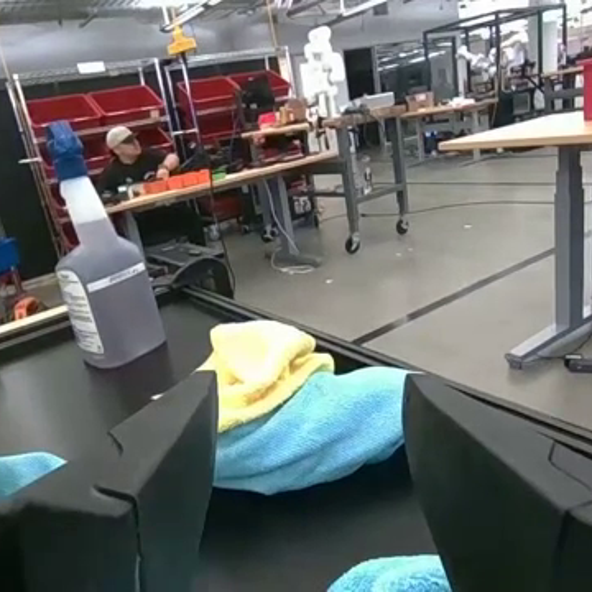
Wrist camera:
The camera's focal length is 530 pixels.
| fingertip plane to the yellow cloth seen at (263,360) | 244 mm |
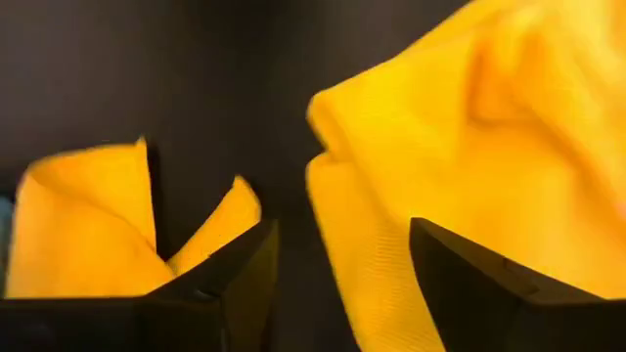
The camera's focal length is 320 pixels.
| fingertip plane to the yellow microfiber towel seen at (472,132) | 34 mm |
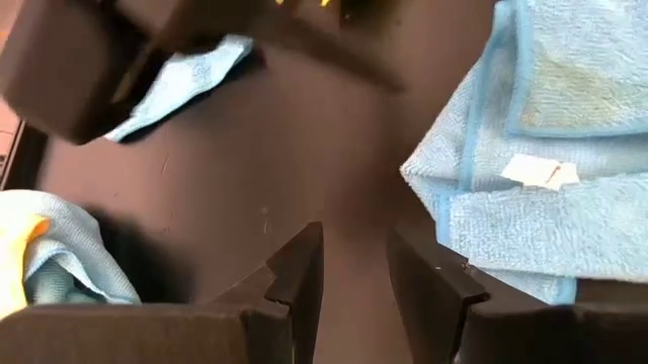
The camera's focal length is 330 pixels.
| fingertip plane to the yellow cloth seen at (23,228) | 98 mm |
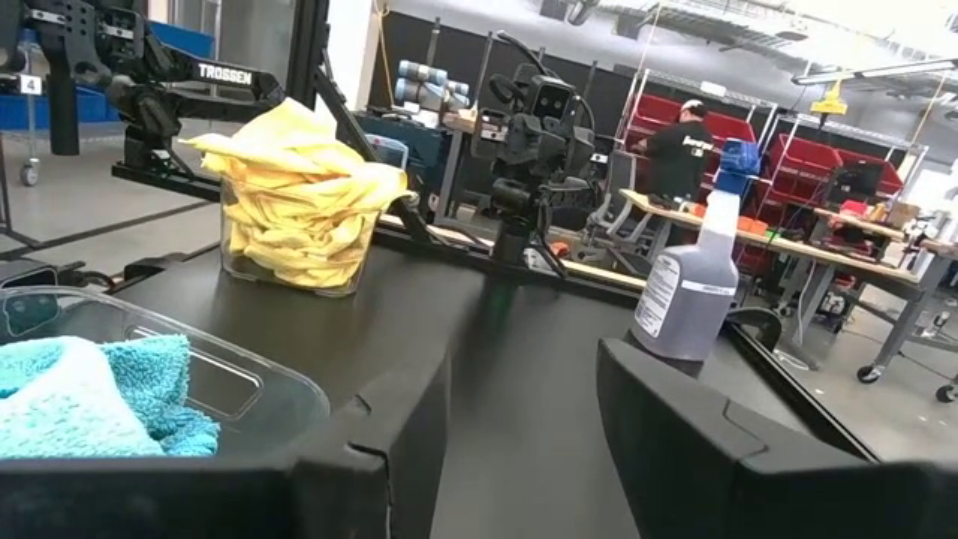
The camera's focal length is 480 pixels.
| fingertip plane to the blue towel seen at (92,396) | 7 mm |
